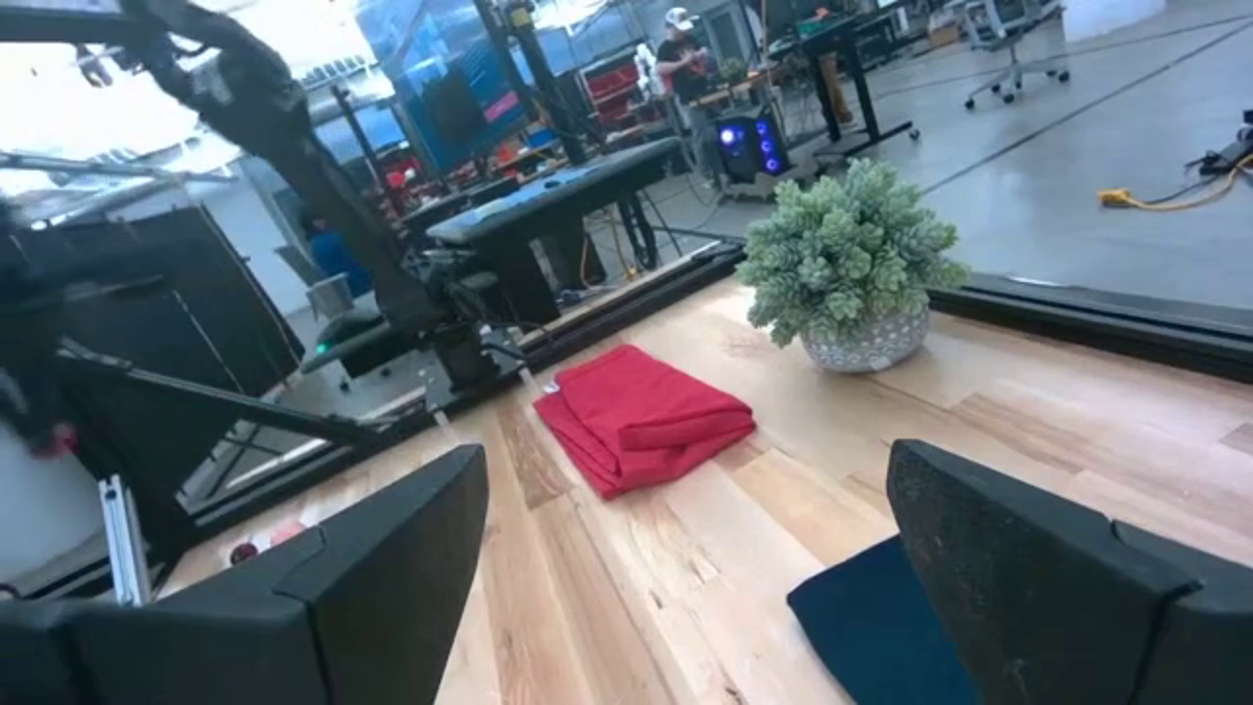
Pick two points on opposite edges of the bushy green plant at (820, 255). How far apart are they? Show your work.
Actual size ≈ 13.1 cm
Opposite edges: (743, 278), (939, 220)
Size in the image = √((939 − 743)² + (278 − 220)²) = 204 px
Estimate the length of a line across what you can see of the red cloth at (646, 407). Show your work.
Actual size ≈ 12.4 cm
Opposite edges: (568, 455), (694, 379)
Size in the image = √((694 − 568)² + (455 − 379)²) = 147 px
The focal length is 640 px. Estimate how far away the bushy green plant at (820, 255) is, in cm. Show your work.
Distance from the camera = focal length × actual size ÷ size in the image = 640 × 13.1 ÷ 204 = 41.1 cm
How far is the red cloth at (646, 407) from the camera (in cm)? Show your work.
Distance from the camera = focal length × actual size ÷ size in the image = 640 × 12.4 ÷ 147 = 54.0 cm
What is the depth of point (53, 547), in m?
3.182
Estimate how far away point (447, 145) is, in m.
1.345
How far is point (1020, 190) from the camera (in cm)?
292.6
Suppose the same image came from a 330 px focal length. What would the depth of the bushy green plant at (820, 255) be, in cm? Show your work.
Distance from the camera = focal length × actual size ÷ size in the image = 330 × 13.1 ÷ 204 = 21.2 cm
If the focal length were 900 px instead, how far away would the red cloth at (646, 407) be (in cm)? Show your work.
Distance from the camera = focal length × actual size ÷ size in the image = 900 × 12.4 ÷ 147 = 75.9 cm
